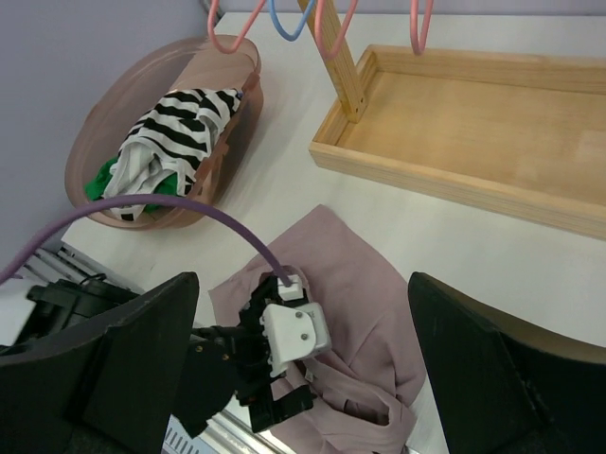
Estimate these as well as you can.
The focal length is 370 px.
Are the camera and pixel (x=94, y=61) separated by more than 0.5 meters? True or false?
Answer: True
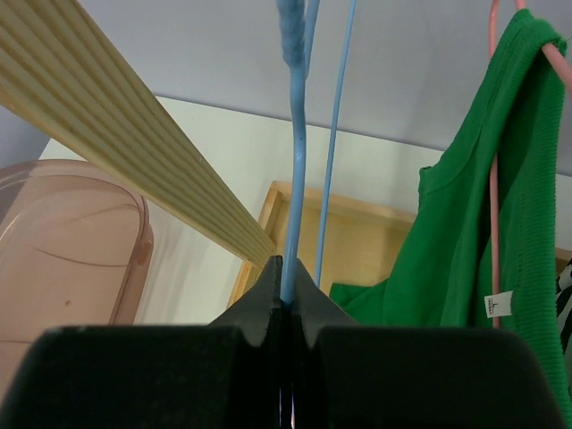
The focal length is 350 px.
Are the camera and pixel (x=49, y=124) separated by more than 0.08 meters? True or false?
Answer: True
